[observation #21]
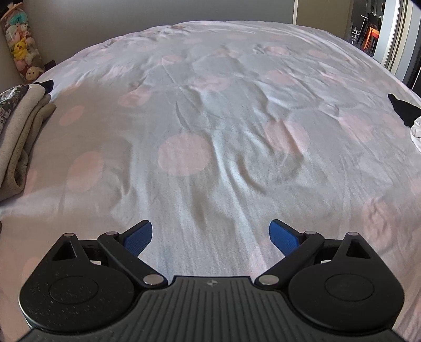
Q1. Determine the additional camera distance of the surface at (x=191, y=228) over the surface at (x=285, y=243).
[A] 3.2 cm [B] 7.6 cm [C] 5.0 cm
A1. B

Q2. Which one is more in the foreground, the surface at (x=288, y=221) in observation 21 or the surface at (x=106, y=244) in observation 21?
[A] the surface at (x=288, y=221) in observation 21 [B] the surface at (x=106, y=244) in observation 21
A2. B

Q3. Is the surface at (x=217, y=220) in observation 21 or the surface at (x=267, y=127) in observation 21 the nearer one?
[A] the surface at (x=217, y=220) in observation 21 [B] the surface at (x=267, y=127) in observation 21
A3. A

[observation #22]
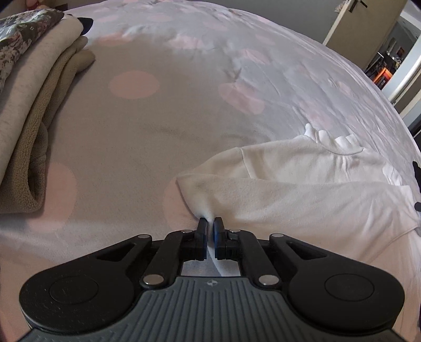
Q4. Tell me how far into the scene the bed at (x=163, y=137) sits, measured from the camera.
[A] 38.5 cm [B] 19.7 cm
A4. B

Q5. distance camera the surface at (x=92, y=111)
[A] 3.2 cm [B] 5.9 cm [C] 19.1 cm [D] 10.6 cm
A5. C

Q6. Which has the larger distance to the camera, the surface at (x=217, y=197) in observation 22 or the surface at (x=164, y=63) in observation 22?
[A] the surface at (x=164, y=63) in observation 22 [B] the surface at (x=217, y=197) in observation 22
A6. A

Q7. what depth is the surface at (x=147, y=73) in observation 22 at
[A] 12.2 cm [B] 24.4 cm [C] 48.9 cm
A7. B

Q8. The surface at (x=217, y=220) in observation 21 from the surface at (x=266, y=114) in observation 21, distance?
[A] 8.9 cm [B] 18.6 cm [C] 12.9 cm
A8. B

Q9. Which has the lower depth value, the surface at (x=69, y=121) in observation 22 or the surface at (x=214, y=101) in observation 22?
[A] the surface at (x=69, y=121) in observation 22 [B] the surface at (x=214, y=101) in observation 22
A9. A

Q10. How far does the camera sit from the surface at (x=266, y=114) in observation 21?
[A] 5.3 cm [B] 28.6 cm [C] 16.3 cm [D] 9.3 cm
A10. B

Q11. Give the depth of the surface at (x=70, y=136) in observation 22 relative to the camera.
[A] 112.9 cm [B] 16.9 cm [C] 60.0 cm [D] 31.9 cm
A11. B

